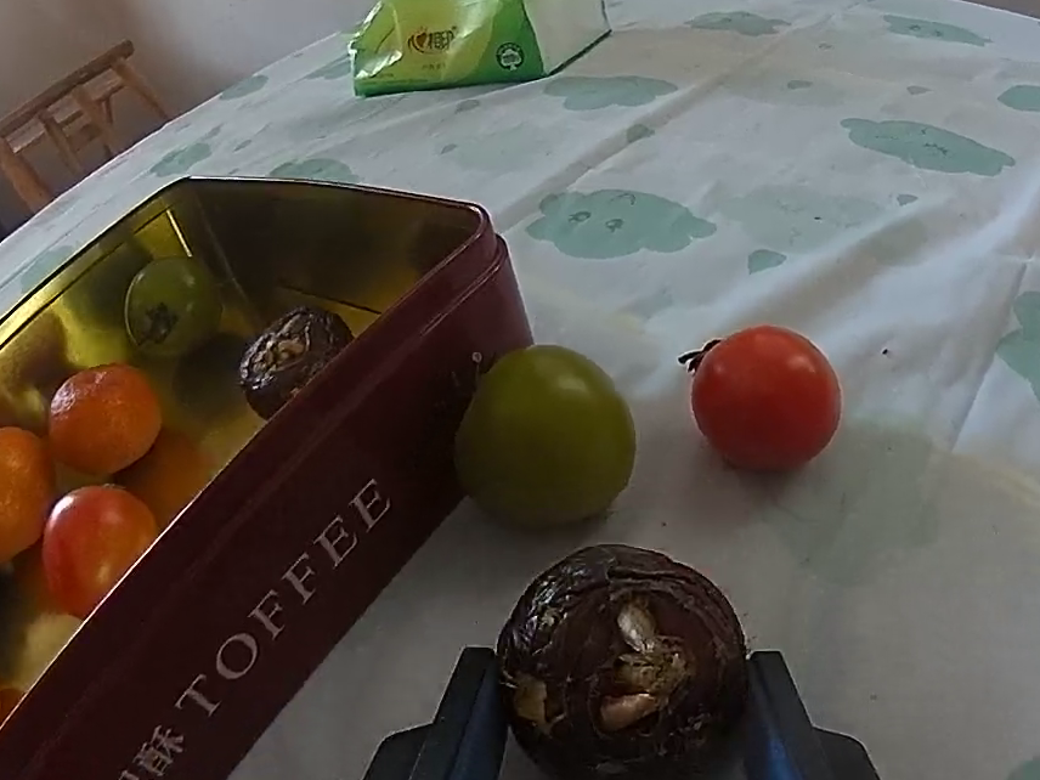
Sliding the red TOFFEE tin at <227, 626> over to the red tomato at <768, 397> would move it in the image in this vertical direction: up.
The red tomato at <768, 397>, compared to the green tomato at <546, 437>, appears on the right side in the image.
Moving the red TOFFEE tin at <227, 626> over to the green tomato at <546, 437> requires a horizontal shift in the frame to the right.
